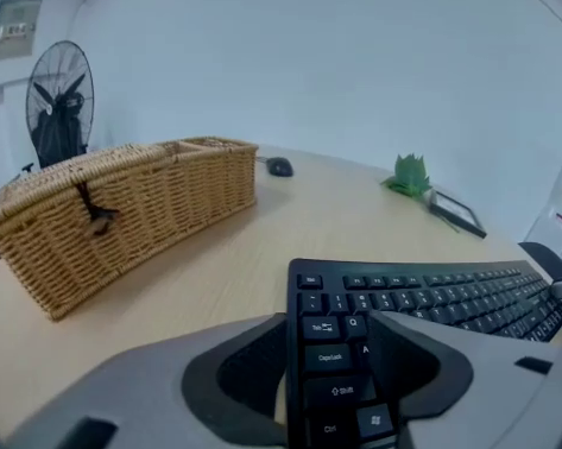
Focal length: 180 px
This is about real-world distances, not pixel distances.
dist the spot at pixel (218,90) to the spot at pixel (301,213)? A rough figure will do.
834 mm
How far away does the spot at pixel (235,311) sit from the point where this was shot? A rough figure will do.
135 mm
What's the depth to the spot at pixel (352,114)? A rough figure will do.
631 mm
depth from camera for the spot at pixel (218,90)
A rough figure will do.
733 mm
Can you tell me which is farther away, the spot at pixel (301,213) or the spot at pixel (424,183)?
The spot at pixel (424,183)
